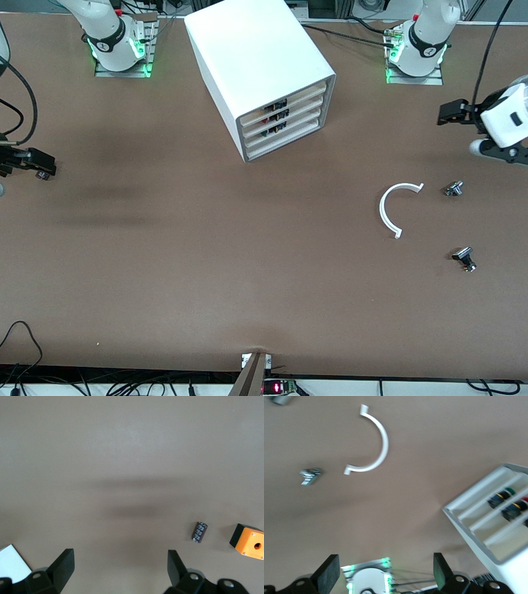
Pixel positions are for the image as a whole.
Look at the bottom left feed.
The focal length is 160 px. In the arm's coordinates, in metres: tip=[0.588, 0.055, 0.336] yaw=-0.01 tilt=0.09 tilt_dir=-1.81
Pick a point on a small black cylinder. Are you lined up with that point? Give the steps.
Small black cylinder: at (199, 531)
Spot straight below the gripper: (130, 493)
Offset right in the image ≈ 0.215 m
Offset up in the image ≈ -0.122 m
Image right, in the arm's axes = (cos(yaw), sin(yaw)) = (cos(-0.01), sin(-0.01)) = (1.000, -0.010)
Image up, in the arm's axes = (-sin(yaw), cos(yaw)) = (0.010, 1.000)
Move = offset right × image right + offset up × image up = 0.215 × (1.000, -0.010) + (-0.122) × (0.010, 1.000) = (0.214, -0.124) m
Target = tip + move = (0.588, 0.055) + (0.214, -0.124) = (0.802, -0.069) m
Length of the move = √(0.214² + (-0.124)²) = 0.247 m
Lined up (within 0.02 m)? 0.247 ≥ 0.02, so no
